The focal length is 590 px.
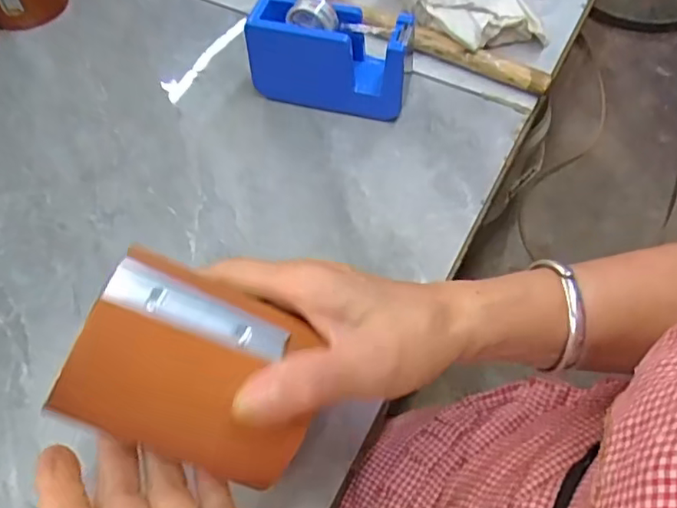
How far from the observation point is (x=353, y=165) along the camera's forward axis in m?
0.46

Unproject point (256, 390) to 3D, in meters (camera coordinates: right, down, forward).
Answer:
(-0.032, 0.054, 0.239)

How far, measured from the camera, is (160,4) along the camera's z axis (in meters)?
0.56

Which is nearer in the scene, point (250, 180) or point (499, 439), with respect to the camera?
point (499, 439)

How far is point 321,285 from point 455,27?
32.5 cm

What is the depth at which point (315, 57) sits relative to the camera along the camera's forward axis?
0.45 m

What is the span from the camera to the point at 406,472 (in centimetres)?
40.6

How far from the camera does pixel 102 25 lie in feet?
1.82

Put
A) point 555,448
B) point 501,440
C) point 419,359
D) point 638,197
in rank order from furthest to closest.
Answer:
point 638,197 → point 501,440 → point 555,448 → point 419,359

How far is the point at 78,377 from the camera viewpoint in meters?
0.23

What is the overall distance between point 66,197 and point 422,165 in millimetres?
272

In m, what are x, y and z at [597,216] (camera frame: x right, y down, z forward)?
(0.571, -0.082, 1.275)

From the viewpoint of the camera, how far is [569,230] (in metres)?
1.28

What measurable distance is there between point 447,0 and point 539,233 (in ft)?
2.89

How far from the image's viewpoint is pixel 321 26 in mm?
437

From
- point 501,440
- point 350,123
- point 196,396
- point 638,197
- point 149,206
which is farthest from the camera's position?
point 638,197

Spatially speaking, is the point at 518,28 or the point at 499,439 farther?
the point at 518,28

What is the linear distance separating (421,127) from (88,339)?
331 mm

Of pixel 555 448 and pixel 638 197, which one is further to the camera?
pixel 638 197

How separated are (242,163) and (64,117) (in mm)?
159

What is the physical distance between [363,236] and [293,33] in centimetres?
16.1

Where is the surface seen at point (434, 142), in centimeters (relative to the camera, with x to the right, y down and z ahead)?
(7.9, -9.1, 47.3)

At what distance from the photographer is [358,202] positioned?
1.466 feet
